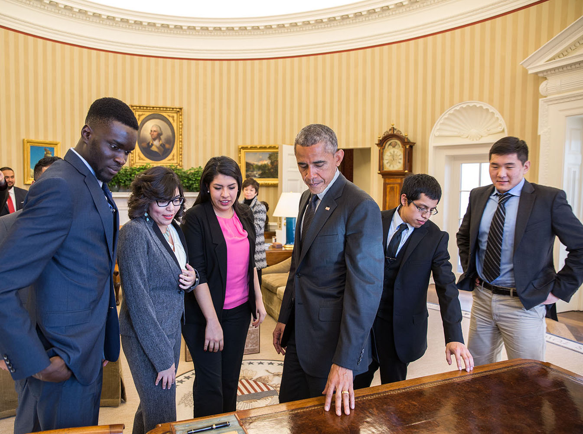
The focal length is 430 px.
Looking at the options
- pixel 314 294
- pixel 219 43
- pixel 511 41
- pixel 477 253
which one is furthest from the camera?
pixel 219 43

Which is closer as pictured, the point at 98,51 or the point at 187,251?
the point at 187,251

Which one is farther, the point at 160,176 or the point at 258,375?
the point at 258,375

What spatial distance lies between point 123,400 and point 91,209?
7.85ft

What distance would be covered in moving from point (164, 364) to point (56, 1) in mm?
8593

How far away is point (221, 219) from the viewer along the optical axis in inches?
100

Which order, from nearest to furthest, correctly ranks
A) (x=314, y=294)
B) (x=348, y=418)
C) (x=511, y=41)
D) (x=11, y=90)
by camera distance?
1. (x=348, y=418)
2. (x=314, y=294)
3. (x=511, y=41)
4. (x=11, y=90)

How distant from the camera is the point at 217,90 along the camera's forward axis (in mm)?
9625

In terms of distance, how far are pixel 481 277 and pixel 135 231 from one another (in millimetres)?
2145

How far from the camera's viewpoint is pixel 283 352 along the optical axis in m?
2.36

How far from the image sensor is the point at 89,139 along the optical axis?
1.66 m

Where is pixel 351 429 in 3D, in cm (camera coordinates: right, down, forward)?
(20, 71, 144)

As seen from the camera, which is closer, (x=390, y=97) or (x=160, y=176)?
(x=160, y=176)

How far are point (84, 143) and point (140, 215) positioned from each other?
50cm

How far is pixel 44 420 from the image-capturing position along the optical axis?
1.61 metres

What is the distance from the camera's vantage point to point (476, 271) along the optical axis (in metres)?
2.87

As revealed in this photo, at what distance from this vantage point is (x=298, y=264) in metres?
2.08

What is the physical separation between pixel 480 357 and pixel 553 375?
0.97 meters

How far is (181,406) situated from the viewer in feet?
11.0

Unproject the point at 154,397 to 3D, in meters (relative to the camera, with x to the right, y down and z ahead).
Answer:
(-0.65, 0.86, 2.05)

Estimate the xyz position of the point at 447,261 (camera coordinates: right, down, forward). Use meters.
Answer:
(0.92, 0.26, 2.53)

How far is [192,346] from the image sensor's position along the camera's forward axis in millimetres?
2389

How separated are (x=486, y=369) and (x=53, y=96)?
29.8 ft
